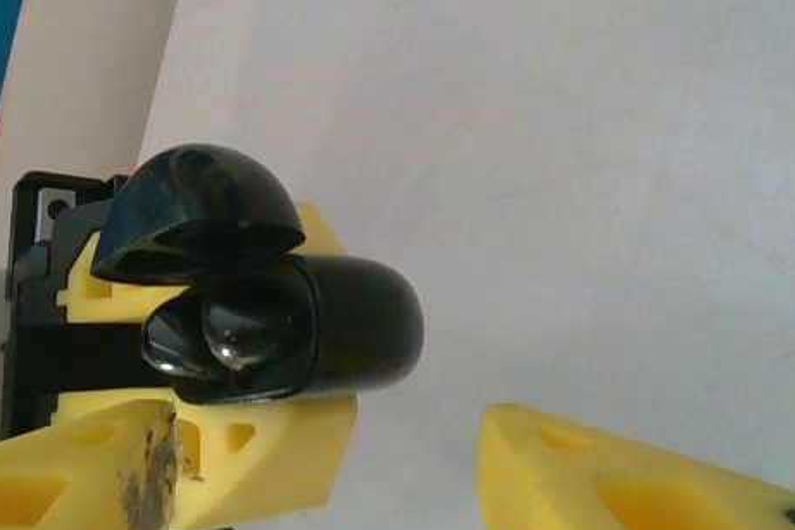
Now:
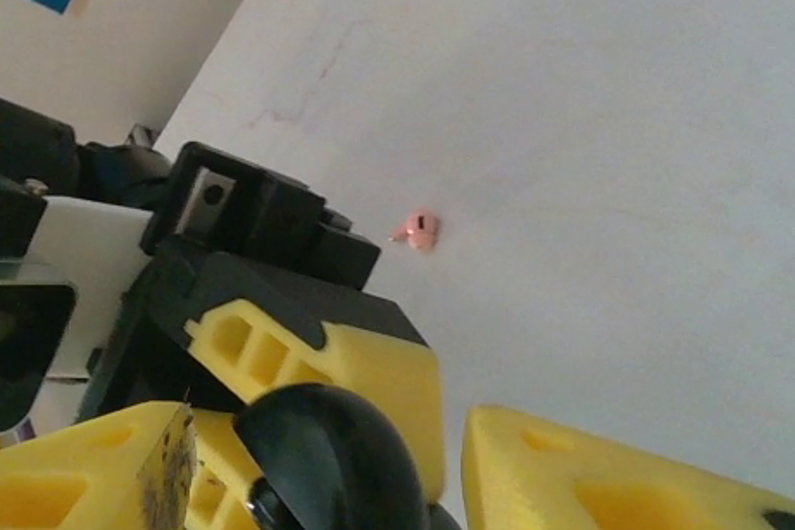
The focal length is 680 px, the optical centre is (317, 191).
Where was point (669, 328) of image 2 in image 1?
[594, 280]
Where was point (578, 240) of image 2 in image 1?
[486, 240]
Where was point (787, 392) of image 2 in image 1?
[715, 286]
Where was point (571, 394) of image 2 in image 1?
[538, 388]
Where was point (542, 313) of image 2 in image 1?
[482, 323]
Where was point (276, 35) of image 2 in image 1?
hidden
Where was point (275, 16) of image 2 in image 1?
hidden
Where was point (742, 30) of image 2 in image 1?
out of view
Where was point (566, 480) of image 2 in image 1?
on the gripper
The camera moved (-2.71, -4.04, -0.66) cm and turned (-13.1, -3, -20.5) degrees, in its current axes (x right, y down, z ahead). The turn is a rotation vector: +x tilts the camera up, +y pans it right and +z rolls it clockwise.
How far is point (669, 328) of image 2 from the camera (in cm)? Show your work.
In image 1: (594, 280)
Lens distortion: small
Without the rotation = (594, 280) rotated by (13.1, 3, 20.5) degrees = (608, 225)
Disparity in y = 225 - 328 = -103 px
Pixels from centre = 225 - 191 = 34 px
Depth = (focal length * move down - pixels from centre * move ahead) / disparity = (680 * (-4.04) - 34 * (-0.66)) / (-103) = (-2747.2 - (-22.44)) / (-103) = -2724.76 / (-103) = 26.5 cm
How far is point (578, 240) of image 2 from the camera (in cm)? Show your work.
In image 1: (486, 240)
Lens distortion: small
Without the rotation = (486, 240) rotated by (13.1, 3, 20.5) degrees = (523, 150)
Disparity in y = 150 - 240 = -90 px
Pixels from centre = 150 - 191 = -41 px
Depth = (focal length * move down - pixels from centre * move ahead) / disparity = (680 * (-4.04) - (-41) * (-0.66)) / (-90) = (-2747.2 - 27.06) / (-90) = -2774.26 / (-90) = 30.8 cm
